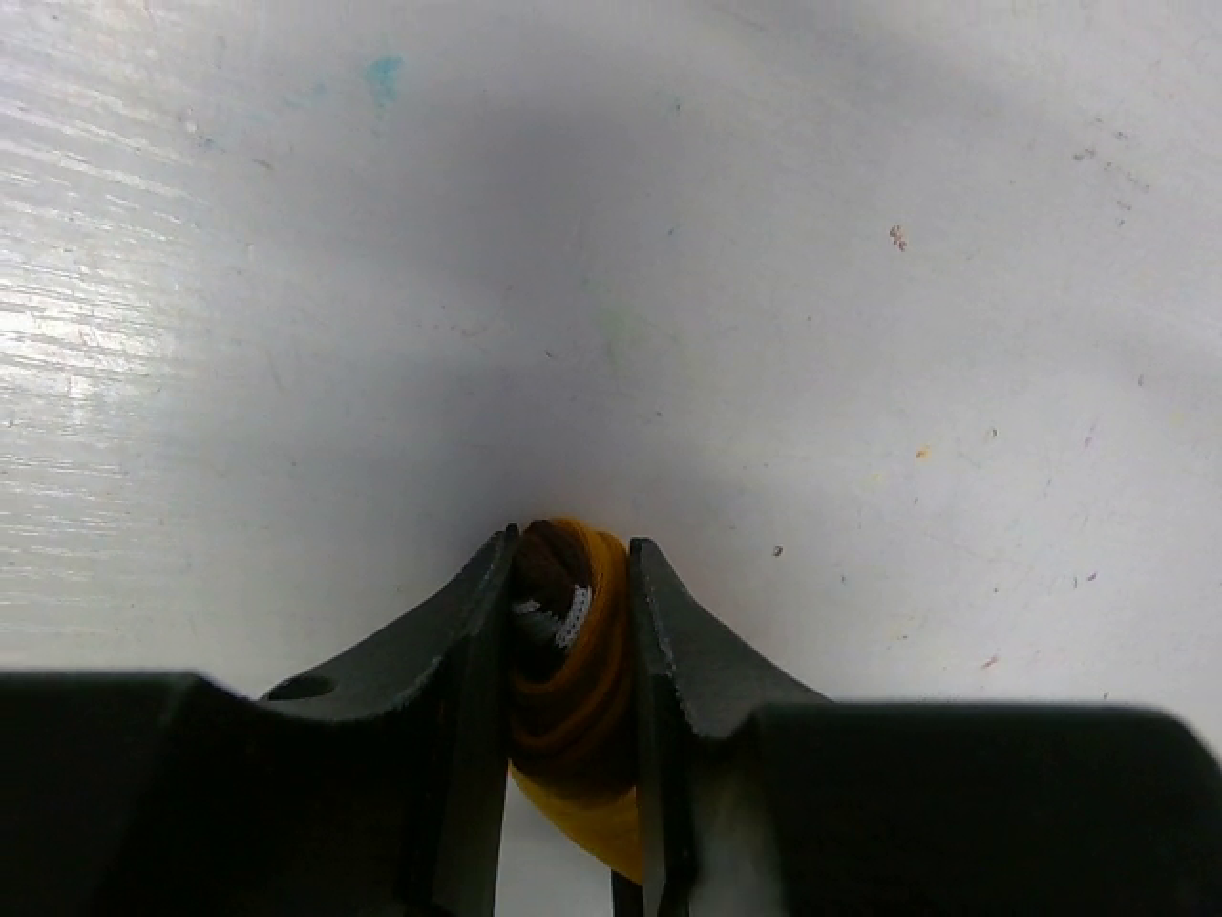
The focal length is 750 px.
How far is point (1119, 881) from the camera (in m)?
0.029
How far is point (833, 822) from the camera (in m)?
0.031
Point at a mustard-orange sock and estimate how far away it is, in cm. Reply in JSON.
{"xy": [573, 669], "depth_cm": 12.5}
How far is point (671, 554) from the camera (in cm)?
17.0
